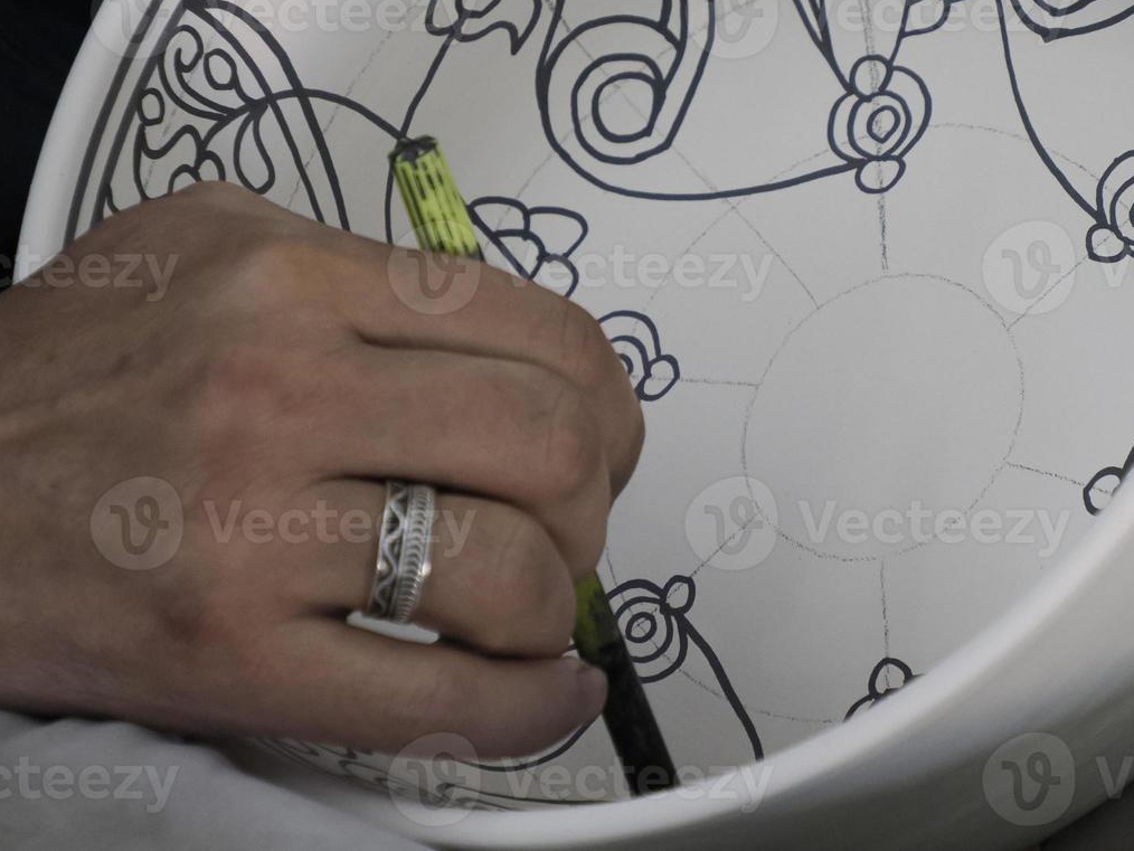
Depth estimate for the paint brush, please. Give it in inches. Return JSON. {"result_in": 14.6}
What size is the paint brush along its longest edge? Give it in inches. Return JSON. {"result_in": 4.5}
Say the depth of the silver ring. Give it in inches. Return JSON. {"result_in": 12.8}
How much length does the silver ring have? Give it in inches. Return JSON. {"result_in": 0.8}
